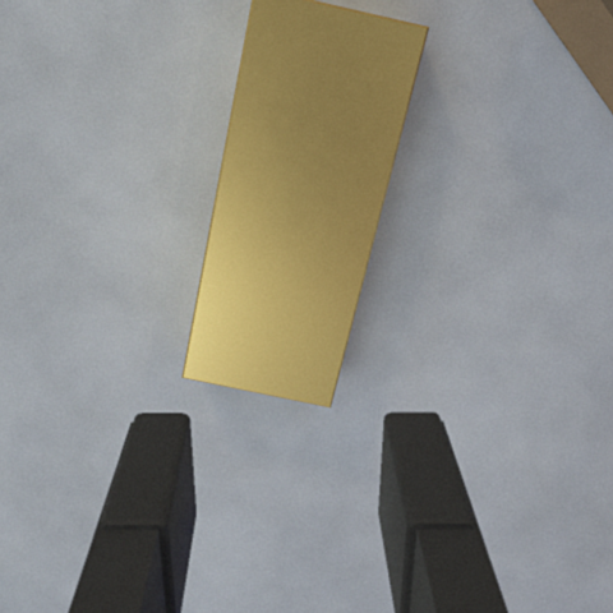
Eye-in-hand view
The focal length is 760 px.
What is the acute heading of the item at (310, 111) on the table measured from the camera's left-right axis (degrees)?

77

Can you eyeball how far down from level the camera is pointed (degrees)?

71

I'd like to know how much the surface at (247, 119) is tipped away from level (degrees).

0

